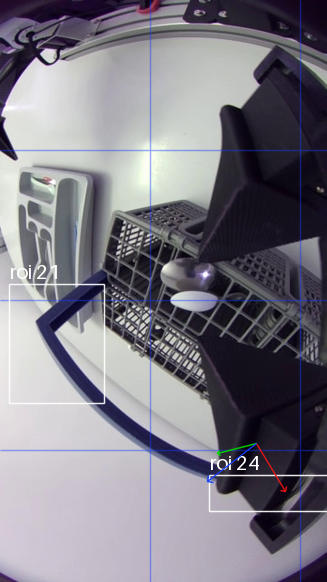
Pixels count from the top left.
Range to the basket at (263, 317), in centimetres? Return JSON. {"answer_cm": 12.8}
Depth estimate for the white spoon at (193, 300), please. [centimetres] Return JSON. {"answer_cm": 12.8}
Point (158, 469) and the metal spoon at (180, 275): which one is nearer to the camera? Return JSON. {"answer": "metal spoon at (180, 275)"}
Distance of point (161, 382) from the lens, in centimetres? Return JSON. {"answer_cm": 48.8}
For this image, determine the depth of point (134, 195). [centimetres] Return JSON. {"answer_cm": 27.1}
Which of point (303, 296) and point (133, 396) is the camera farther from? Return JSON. {"answer": "point (133, 396)"}
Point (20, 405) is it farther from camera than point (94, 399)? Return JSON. {"answer": true}
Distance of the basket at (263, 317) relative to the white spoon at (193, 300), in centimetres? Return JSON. {"answer_cm": 5.5}
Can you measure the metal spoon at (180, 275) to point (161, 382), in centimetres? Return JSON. {"answer_cm": 42.7}
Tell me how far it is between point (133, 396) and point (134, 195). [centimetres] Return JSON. {"answer_cm": 63.2}
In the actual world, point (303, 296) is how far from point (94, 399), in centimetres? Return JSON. {"answer_cm": 16.9}
